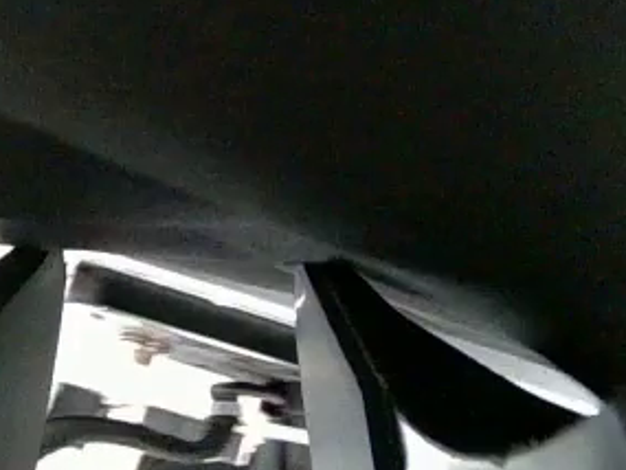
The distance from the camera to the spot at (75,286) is 0.214 metres.
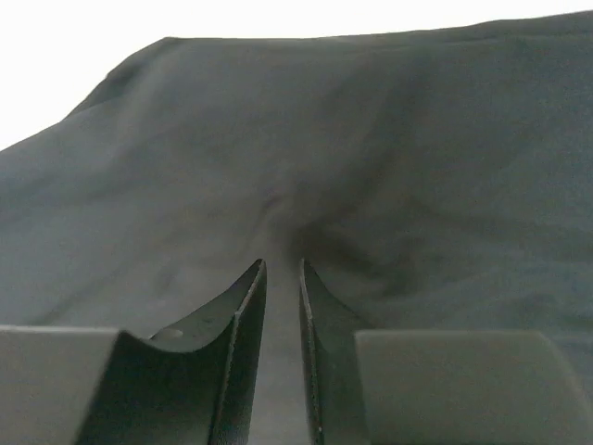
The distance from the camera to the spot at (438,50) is 0.141 metres.
